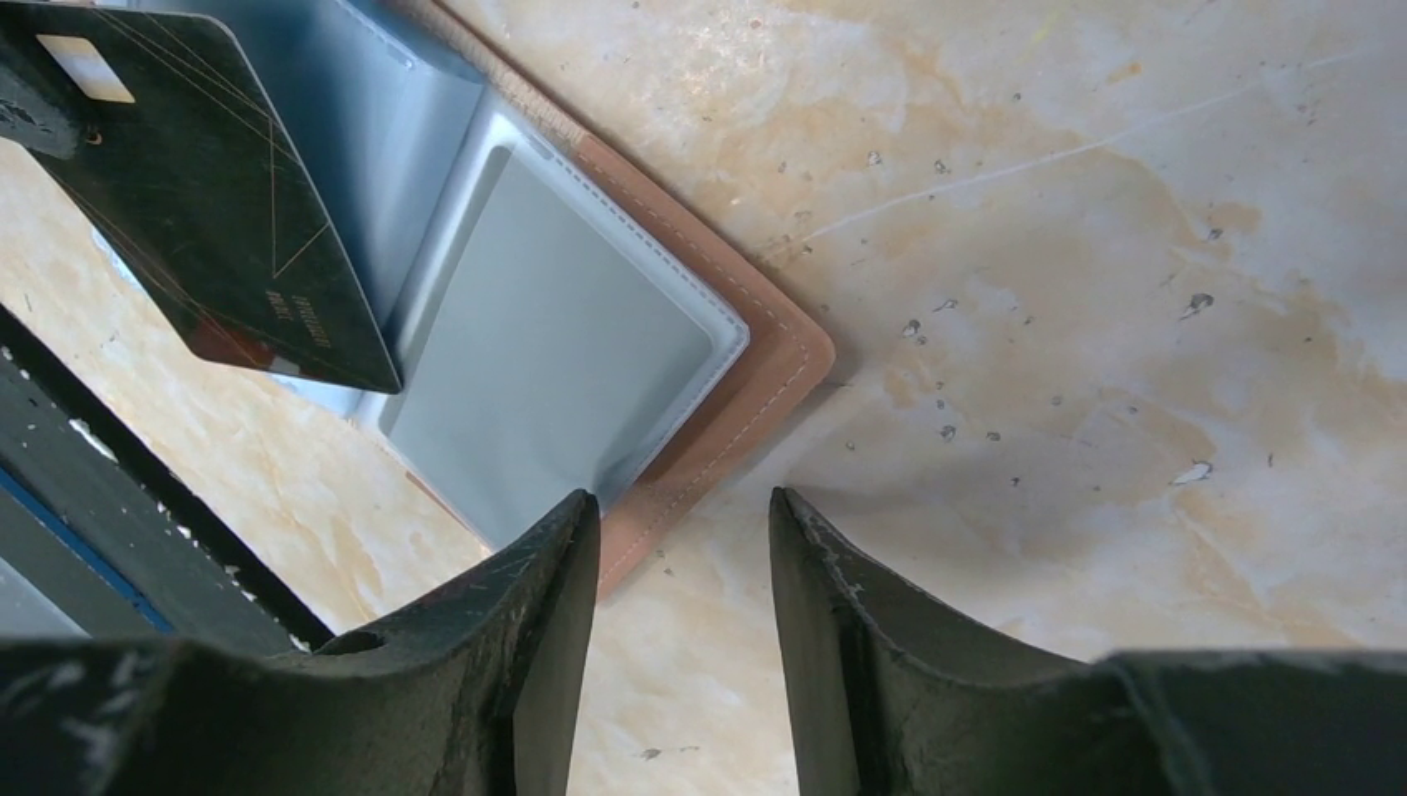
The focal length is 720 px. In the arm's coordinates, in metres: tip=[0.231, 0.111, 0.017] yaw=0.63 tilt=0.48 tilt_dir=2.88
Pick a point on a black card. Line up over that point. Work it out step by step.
Black card: pixel (183, 178)
Where the gripper would land: (684, 501)
Offset right in the image ≈ -0.084 m
Offset up in the image ≈ 0.064 m
Image right, in the arm's axes = (cos(yaw), sin(yaw)) = (cos(0.63), sin(0.63)) = (0.808, 0.589)
Image up, in the arm's axes = (-sin(yaw), cos(yaw)) = (-0.589, 0.808)
Move = offset right × image right + offset up × image up = -0.084 × (0.808, 0.589) + 0.064 × (-0.589, 0.808) = (-0.106, 0.002) m
Target = tip + move = (0.231, 0.111) + (-0.106, 0.002) = (0.125, 0.113) m
Length of the move = √((-0.106)² + 0.002²) = 0.106 m
Lined up to begin with (within 0.02 m)? 0.106 ≥ 0.02, so no
